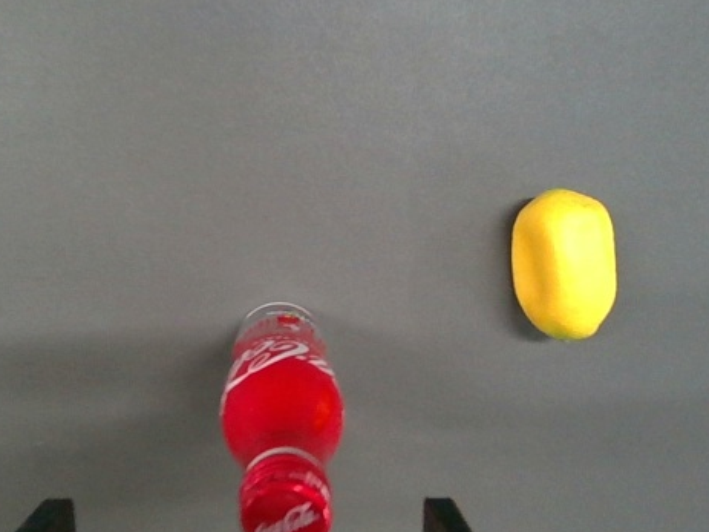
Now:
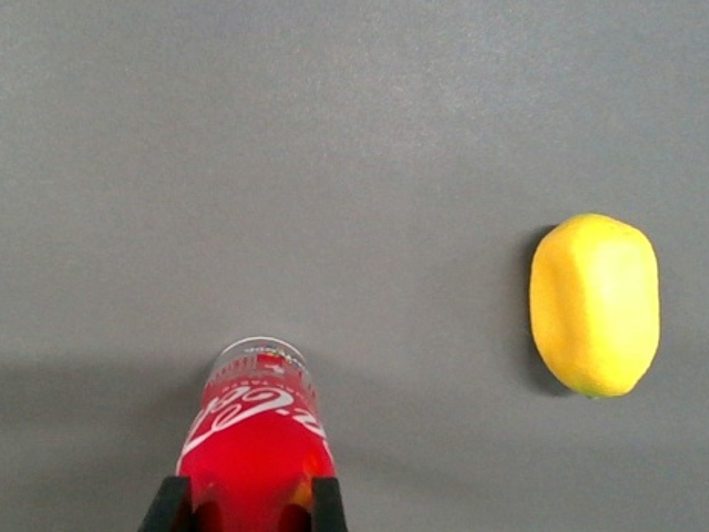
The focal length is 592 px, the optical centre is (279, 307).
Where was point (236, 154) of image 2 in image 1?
[262, 149]
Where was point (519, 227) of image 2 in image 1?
[502, 201]
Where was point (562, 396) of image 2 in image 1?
[539, 340]
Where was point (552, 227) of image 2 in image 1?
[528, 201]
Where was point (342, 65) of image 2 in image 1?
[348, 70]
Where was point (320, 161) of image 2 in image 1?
[332, 153]
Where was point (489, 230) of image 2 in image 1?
[475, 205]
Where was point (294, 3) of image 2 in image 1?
[306, 20]
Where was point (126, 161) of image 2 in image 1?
[170, 160]
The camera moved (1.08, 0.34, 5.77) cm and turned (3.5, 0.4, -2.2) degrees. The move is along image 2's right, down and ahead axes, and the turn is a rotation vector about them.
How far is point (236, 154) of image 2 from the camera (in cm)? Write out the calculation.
Same point in image 1: (262, 149)
Lens distortion: small
Corrected for the turn = (262, 149) rotated by (-3.5, -0.4, 2.2) degrees = (263, 187)
Parallax in y = 187 − 154 = 33 px
Pixels from centre = 187 − 307 = -120 px
Depth = (focal length × move down − pixels from centre × move ahead) / parallax = (592 × 0.34 − (-120) × 5.77) / 33 = (201.28 − (-692.4)) / 33 = 893.68 / 33 = 27.1 cm
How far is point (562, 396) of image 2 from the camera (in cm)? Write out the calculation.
Same point in image 1: (539, 340)
Lens distortion: small
Corrected for the turn = (539, 340) rotated by (-3.5, -0.4, 2.2) degrees = (533, 386)
Parallax in x = 533 − 562 = -29 px
Pixels from centre = 533 − 279 = 254 px
Depth = (focal length × move right − pixels from centre × move ahead) / parallax = (592 × 1.08 − 254 × 5.77) / (-29) = (639.36 − 1465.58) / (-29) = -826.22 / (-29) = 28.5 cm
